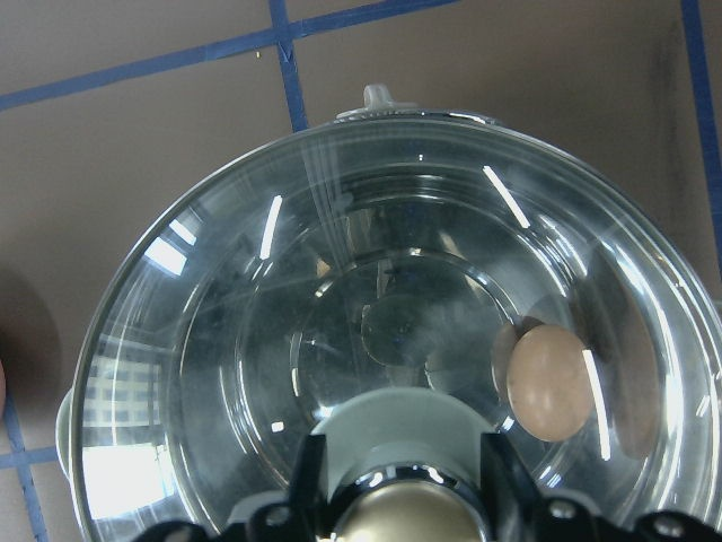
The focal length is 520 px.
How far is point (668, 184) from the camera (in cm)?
31.4
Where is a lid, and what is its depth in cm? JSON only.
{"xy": [417, 248], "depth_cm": 28.6}
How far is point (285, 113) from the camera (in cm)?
32.7
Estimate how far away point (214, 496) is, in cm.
23.6
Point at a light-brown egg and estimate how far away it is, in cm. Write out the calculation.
Pixel: (547, 377)
Opposite edges: (538, 327), (558, 440)
Apparent size = sqrt((558 - 538)^2 + (440 - 327)^2) = 115 px
Actual size: about 5.7 cm
Depth = focal length * actual size / apparent size = 520 * 5.7 / 115 = 25.8 cm
